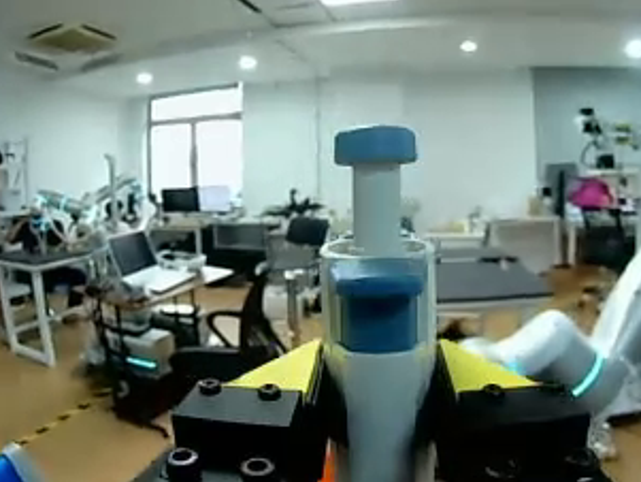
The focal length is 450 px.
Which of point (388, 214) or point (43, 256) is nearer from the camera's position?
point (388, 214)

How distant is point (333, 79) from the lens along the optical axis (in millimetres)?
5220

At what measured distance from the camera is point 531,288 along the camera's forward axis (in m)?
1.78

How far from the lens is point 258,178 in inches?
220.68

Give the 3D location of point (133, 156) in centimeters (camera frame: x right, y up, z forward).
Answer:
(-267.5, 110.0, 595.0)

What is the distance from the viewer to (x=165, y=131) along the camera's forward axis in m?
5.84

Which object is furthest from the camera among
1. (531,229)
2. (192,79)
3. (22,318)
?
(192,79)

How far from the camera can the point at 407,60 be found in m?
4.64

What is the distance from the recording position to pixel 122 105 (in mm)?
5891

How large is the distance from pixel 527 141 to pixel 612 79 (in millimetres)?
1411

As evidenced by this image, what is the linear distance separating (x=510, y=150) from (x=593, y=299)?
6.710 feet

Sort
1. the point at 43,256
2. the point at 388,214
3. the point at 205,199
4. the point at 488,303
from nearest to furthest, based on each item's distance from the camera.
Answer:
the point at 388,214 → the point at 488,303 → the point at 43,256 → the point at 205,199

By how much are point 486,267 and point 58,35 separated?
3951 mm

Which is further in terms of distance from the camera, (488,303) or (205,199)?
(205,199)

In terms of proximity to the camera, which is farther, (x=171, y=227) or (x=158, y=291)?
(x=171, y=227)

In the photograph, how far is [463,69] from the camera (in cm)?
483.8

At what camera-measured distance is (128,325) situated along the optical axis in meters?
2.78

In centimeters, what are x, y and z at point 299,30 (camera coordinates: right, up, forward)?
(-22.5, 185.1, 372.8)

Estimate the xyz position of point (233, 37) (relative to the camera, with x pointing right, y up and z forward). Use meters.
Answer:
(-0.854, 1.847, 3.847)

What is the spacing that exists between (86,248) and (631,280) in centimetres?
339.4

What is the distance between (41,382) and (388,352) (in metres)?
3.17

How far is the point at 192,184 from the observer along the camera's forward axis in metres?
5.82

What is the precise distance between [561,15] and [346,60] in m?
2.36
